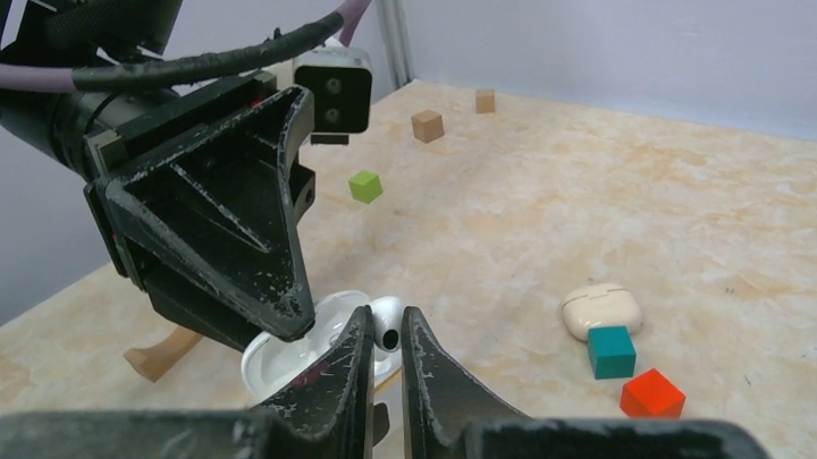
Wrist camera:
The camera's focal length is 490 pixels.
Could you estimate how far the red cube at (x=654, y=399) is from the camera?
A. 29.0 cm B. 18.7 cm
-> A
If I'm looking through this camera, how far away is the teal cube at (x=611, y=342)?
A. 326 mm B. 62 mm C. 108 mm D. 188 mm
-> A
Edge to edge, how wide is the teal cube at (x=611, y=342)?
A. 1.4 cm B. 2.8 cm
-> B
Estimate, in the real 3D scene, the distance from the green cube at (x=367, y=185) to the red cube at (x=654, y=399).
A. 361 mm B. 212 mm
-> A
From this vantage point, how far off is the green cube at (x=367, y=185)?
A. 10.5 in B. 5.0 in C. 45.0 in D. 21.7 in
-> D
